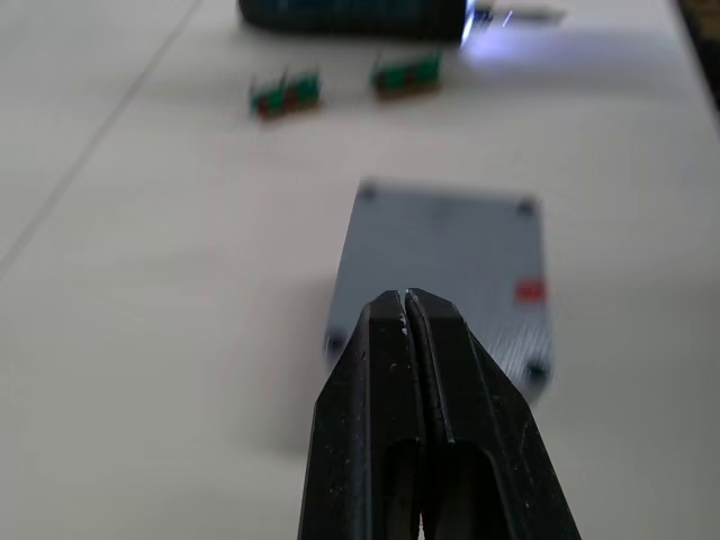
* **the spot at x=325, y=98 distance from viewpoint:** 309 mm
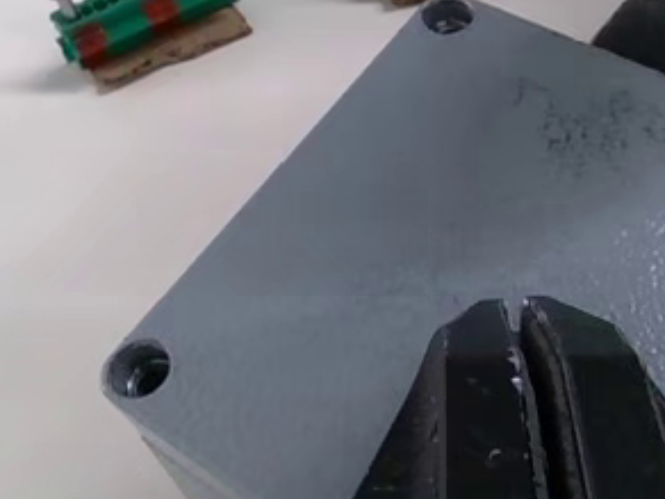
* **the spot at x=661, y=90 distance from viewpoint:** 128 mm
